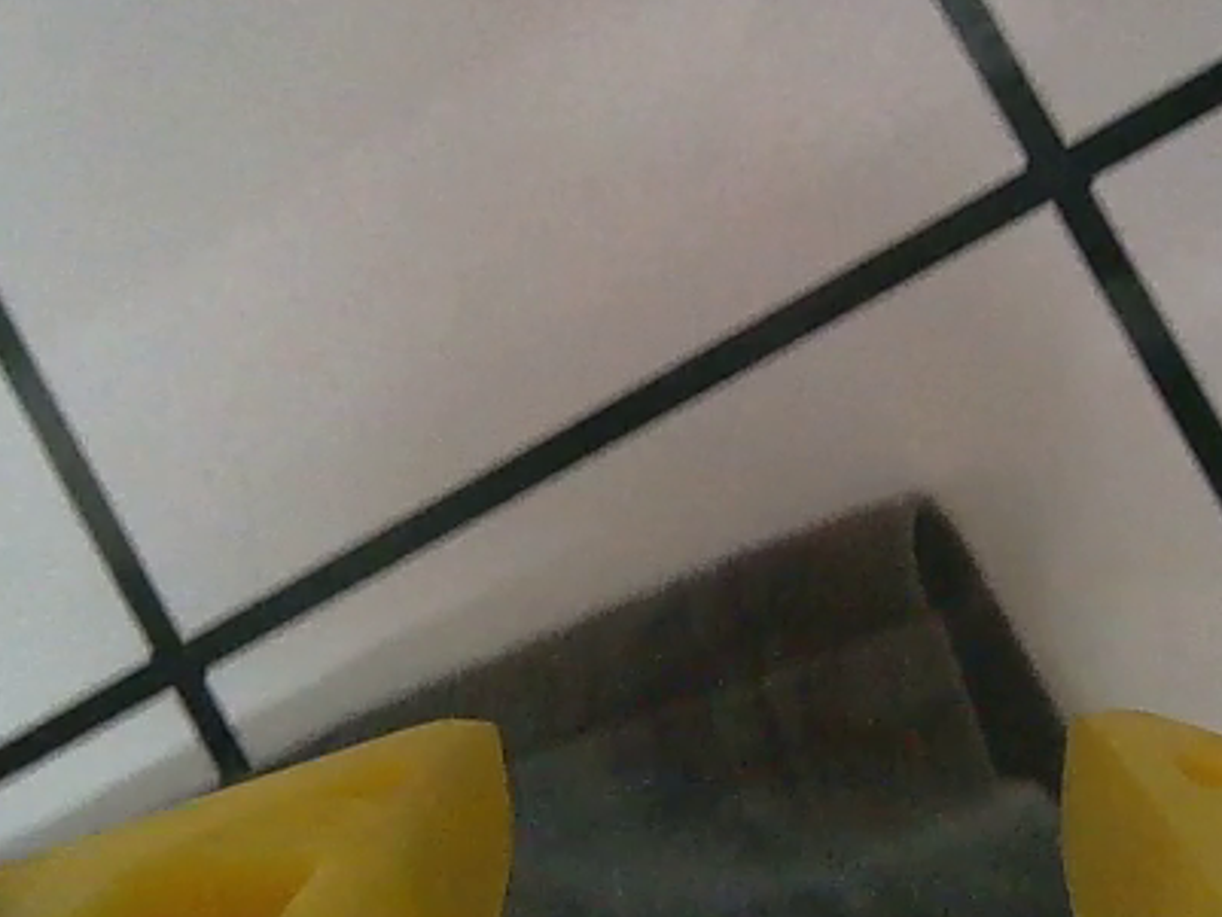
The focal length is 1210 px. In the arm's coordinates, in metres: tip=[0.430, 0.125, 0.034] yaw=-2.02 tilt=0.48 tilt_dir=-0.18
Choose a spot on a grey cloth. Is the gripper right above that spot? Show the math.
Grey cloth: pixel (781, 854)
Going straight down, the gripper lands at: (807, 717)
Gap right in the image ≈ -0.004 m
Gap up in the image ≈ -0.013 m
Image right, in the arm's axes = (cos(yaw), sin(yaw)) = (cos(-2.02), sin(-2.02)) = (-0.434, -0.901)
Image up, in the arm's axes = (-sin(yaw), cos(yaw)) = (0.901, -0.434)
Move = gap right · image right + gap up · image up = -0.004 · (-0.434, -0.901) + (-0.013) · (0.901, -0.434) = (-0.010, 0.009) m
Target = tip + move = (0.430, 0.125) + (-0.010, 0.009) = (0.420, 0.134) m
Length of the move = √((-0.010)² + 0.009²) = 0.013 m
Lined up (within 0.02 m)? 0.013 < 0.02, so yes
